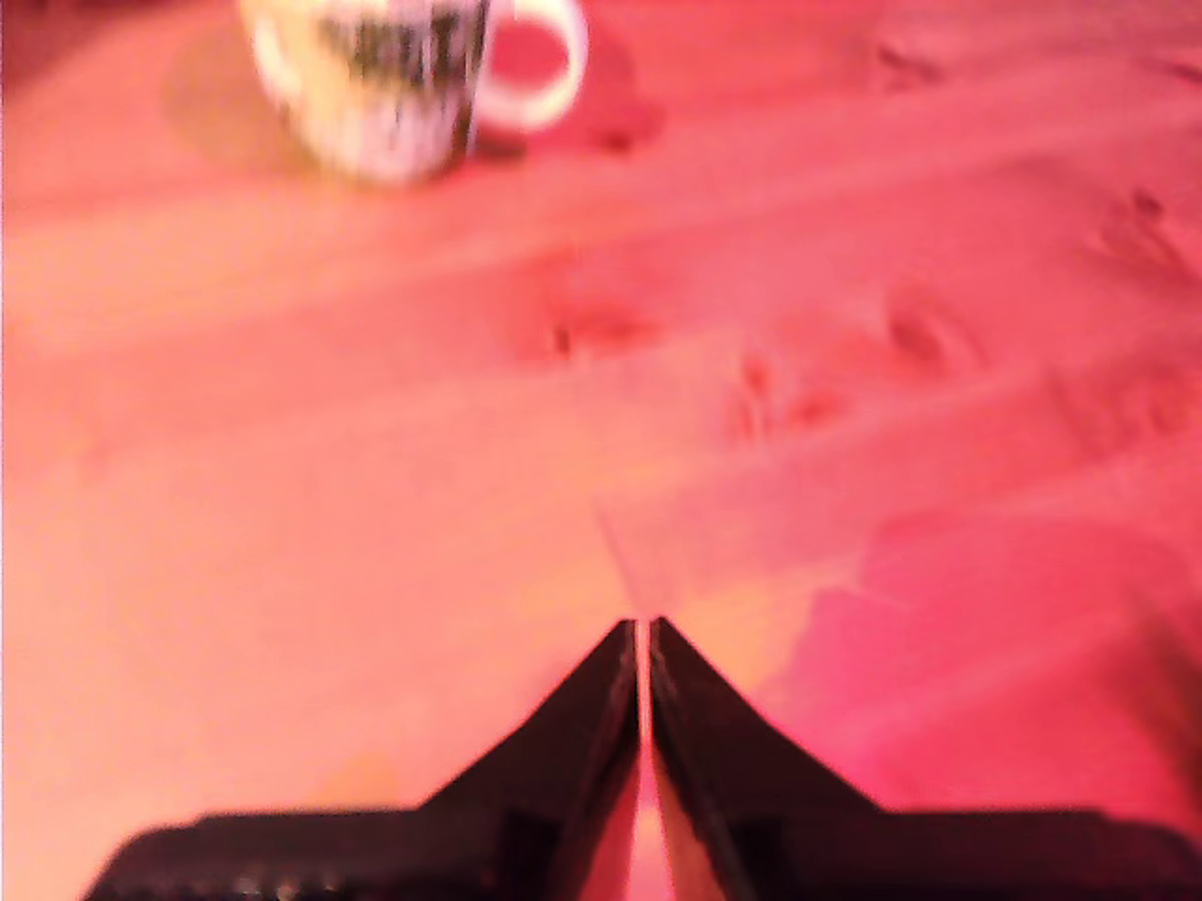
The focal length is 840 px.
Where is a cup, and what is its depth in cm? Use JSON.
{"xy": [382, 85], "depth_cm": 25.1}
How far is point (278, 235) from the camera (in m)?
0.282
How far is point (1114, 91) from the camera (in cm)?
40.2
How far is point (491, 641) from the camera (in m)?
0.241
